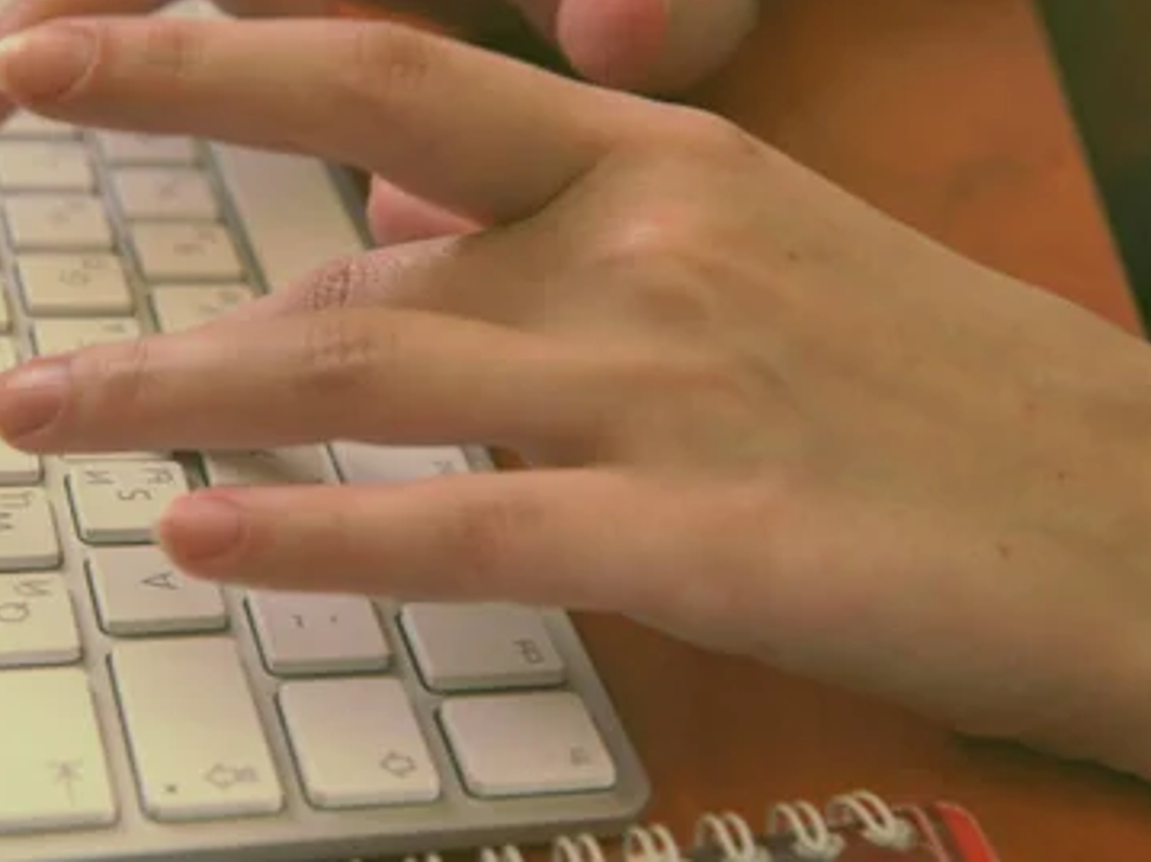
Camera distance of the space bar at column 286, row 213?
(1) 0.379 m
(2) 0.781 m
(1) 0.379 m

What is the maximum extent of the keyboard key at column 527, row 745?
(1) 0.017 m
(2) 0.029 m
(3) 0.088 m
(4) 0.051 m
(1) 0.017 m

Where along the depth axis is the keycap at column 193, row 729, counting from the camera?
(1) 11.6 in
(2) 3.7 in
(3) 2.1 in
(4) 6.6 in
(1) 11.6 in

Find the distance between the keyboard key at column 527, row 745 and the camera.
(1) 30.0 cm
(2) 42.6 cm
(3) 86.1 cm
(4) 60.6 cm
(1) 30.0 cm

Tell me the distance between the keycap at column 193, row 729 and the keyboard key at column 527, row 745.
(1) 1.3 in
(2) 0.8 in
(1) 1.3 in

